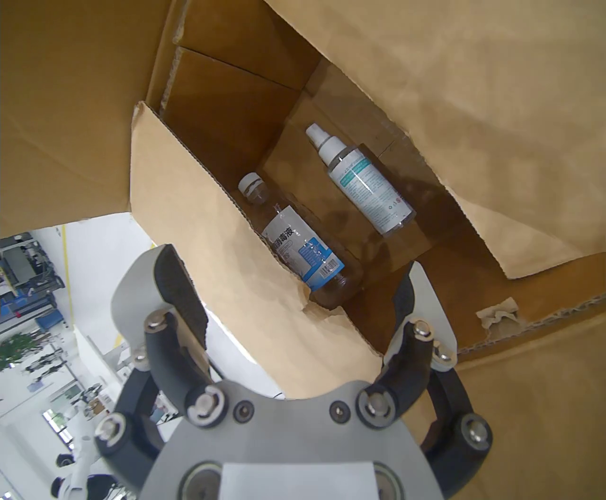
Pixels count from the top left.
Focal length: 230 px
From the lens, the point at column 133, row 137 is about 15.9 centimetres away.
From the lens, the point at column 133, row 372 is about 7.8 centimetres away.
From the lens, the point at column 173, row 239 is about 18.4 centimetres away.
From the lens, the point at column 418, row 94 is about 11.1 centimetres away.
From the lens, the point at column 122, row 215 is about 172.9 centimetres away.
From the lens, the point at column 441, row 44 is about 9.7 centimetres away.
